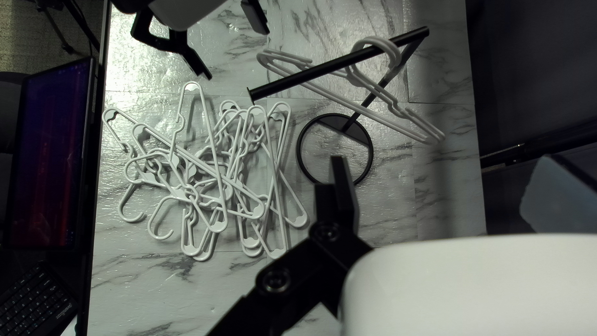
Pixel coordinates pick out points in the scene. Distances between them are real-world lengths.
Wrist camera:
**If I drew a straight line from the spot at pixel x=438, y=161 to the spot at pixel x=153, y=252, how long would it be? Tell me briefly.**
60.0 centimetres or so.

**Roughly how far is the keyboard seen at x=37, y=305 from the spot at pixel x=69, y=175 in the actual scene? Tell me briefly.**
It's about 35.2 centimetres.

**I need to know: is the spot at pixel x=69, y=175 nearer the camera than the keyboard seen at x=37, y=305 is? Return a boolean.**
True

